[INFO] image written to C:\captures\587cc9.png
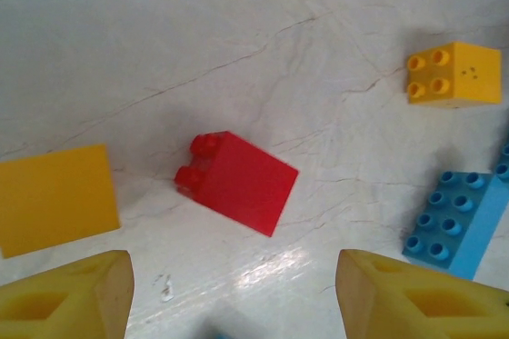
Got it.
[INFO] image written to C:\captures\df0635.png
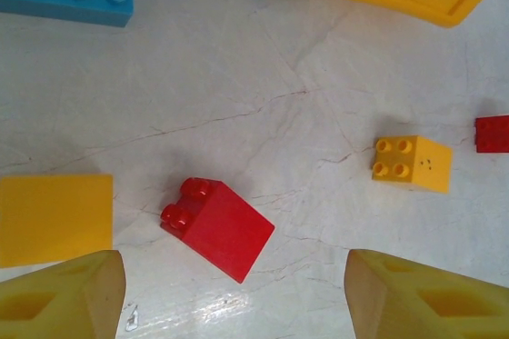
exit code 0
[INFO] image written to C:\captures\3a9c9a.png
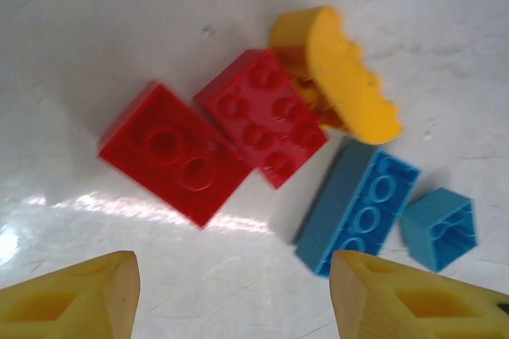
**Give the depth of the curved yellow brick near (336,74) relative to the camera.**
12.9cm

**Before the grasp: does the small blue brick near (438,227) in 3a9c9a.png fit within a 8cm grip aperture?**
yes

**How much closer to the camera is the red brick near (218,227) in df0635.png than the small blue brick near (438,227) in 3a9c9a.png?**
3.6cm

